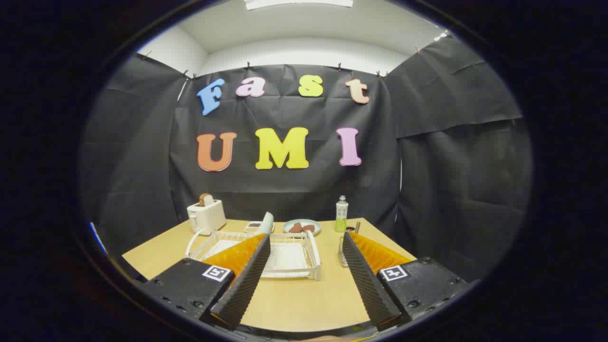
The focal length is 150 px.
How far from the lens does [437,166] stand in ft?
2.07

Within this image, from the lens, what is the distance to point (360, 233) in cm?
62.5

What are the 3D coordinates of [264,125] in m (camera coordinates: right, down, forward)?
(-0.276, -0.357, 0.885)

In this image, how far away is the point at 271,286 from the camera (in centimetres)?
28.7

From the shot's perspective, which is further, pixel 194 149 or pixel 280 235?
pixel 194 149

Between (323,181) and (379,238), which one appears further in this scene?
(323,181)

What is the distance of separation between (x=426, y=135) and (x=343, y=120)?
570mm

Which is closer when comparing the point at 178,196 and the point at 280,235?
the point at 280,235

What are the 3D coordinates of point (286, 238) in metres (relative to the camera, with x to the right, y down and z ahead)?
(-0.095, 0.312, 0.602)

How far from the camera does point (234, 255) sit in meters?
0.09

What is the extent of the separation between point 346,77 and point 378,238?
4.123 feet

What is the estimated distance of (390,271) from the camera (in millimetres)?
61

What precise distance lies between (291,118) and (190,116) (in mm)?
776

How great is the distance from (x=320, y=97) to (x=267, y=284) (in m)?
1.16

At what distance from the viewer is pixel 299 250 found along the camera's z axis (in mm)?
496

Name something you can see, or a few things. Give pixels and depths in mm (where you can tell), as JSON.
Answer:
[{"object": "white wire dish rack", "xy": [304, 259]}, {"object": "wooden table", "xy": [294, 304]}, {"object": "small clear basket", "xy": [342, 254]}, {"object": "white toaster", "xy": [206, 216], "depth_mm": 554}, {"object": "green-white bottle", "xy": [341, 213], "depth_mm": 686}, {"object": "small dish", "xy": [255, 225], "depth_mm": 708}]

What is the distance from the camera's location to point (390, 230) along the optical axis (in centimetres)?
100.3

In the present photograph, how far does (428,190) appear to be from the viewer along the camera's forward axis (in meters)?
0.71
